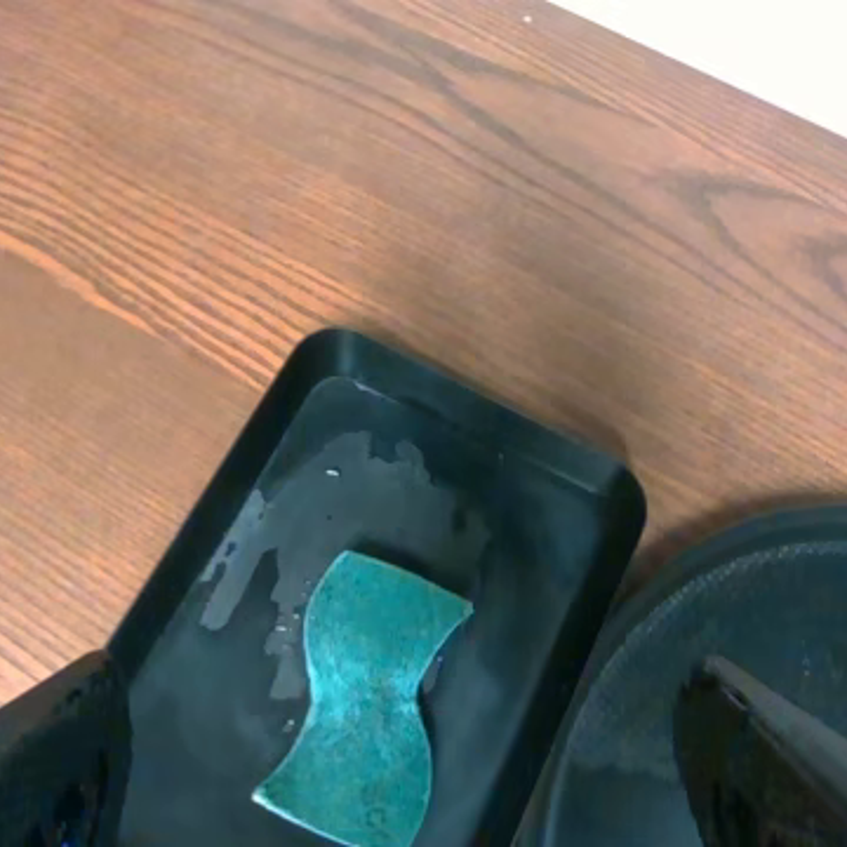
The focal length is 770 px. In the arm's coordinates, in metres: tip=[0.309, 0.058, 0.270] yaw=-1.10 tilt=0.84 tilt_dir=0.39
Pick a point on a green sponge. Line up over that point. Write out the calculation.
Green sponge: pixel (365, 695)
Spot straight below the gripper: (350, 720)
Error right in the image ≈ 0.006 m
Error up in the image ≈ 0.010 m
Image right, in the arm's axes = (cos(yaw), sin(yaw)) = (cos(-1.10), sin(-1.10)) = (0.454, -0.891)
Image up, in the arm's axes = (-sin(yaw), cos(yaw)) = (0.891, 0.454)
Move = error right × image right + error up × image up = 0.006 × (0.454, -0.891) + 0.010 × (0.891, 0.454) = (0.012, -0.001) m
New position = tip + move = (0.309, 0.058) + (0.012, -0.001) = (0.321, 0.057) m
Length of the move = √(0.012² + (-0.001)²) = 0.012 m
Lined up before the move (within 0.02 m)? 0.012 < 0.02, so yes
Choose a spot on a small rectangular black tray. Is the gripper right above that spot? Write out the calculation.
Small rectangular black tray: pixel (565, 509)
Spot straight below the gripper: (350, 720)
Error right in the image ≈ 0.107 m
Error up in the image ≈ 0.103 m
Image right, in the arm's axes = (cos(yaw), sin(yaw)) = (cos(-1.10), sin(-1.10)) = (0.454, -0.891)
Image up, in the arm's axes = (-sin(yaw), cos(yaw)) = (0.891, 0.454)
Move = error right × image right + error up × image up = 0.107 × (0.454, -0.891) + 0.103 × (0.891, 0.454) = (0.140, -0.049) m
New position = tip + move = (0.309, 0.058) + (0.140, -0.049) = (0.449, 0.009) m
Length of the move = √(0.140² + (-0.049)²) = 0.148 m
Lined up (within 0.02 m)? 0.148 ≥ 0.02, so no
